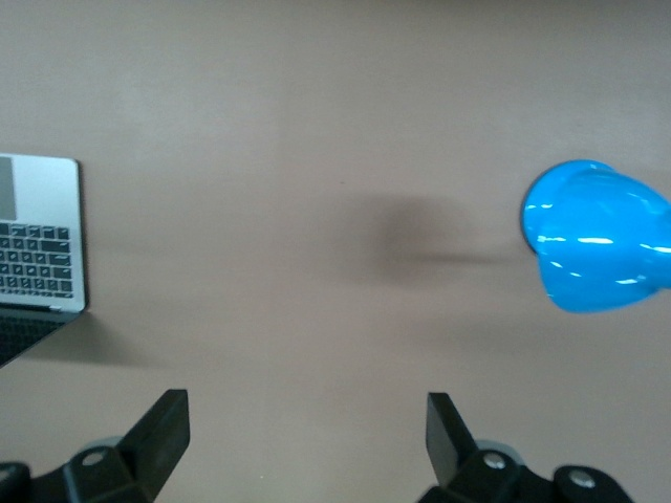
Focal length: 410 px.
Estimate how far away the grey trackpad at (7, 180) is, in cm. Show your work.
True span ≈ 8.2 cm
Endpoints: (7, 157), (7, 219)
Span in pixels = 219 - 157 = 62 px
Distance from the camera = focal length × true span / span in pixels = 410 × 8.2 / 62 = 54.2 cm
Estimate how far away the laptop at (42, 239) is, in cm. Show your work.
True span ≈ 23.7 cm
Endpoints: (42, 157), (42, 339)
Span in pixels = 339 - 157 = 182 px
Distance from the camera = focal length × true span / span in pixels = 410 × 23.7 / 182 = 53.4 cm
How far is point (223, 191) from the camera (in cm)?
54.1
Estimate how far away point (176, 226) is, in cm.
55.2
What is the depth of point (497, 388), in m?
0.588
